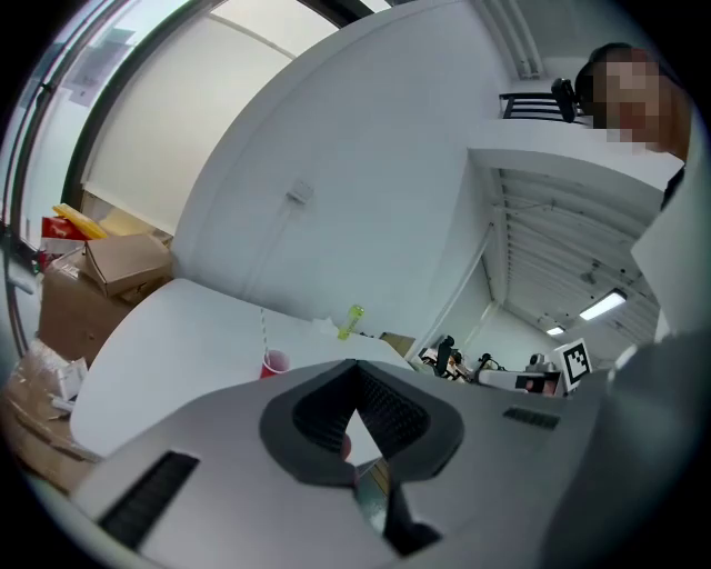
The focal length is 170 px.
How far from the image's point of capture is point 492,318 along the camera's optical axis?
436.6 cm

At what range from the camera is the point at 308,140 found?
53.3cm

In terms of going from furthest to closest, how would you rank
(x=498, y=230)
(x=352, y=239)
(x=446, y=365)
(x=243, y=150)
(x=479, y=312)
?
(x=479, y=312) → (x=446, y=365) → (x=498, y=230) → (x=352, y=239) → (x=243, y=150)

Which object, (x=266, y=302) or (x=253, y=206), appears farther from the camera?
(x=266, y=302)

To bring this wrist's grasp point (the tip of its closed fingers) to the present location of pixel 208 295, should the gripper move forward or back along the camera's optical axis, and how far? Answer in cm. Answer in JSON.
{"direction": "forward", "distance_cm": 37.8}

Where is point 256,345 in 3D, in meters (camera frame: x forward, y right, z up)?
(0.451, -0.305, -0.193)

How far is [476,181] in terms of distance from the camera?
120.6cm

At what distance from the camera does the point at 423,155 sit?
82.2cm

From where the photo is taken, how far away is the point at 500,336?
13.421 ft

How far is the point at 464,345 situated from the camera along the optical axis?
4659 mm

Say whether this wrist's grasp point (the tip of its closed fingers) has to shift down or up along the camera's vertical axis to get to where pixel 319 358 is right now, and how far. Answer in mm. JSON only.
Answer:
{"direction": "down", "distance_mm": 222}

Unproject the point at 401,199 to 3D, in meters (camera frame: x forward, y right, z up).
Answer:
(0.886, 0.262, 0.474)

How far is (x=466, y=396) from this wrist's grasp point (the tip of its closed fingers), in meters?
0.07

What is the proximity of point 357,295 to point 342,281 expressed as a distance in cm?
15.2

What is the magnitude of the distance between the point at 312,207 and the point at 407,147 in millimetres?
626

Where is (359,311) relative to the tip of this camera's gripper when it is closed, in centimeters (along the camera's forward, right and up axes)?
(65.7, 0.8, -8.4)

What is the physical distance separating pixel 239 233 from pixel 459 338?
192.86 inches

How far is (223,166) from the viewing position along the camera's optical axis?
16.68 inches

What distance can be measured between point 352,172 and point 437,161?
25.46 inches

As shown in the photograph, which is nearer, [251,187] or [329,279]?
[251,187]

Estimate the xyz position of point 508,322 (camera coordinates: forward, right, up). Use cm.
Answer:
(404.2, 469.1, -125.7)

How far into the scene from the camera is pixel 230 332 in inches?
16.73

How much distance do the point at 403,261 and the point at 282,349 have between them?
0.91 metres

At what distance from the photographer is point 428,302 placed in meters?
1.59

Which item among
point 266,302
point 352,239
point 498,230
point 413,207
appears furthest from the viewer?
point 498,230

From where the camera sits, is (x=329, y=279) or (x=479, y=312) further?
(x=479, y=312)

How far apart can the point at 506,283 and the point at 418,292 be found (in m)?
3.60
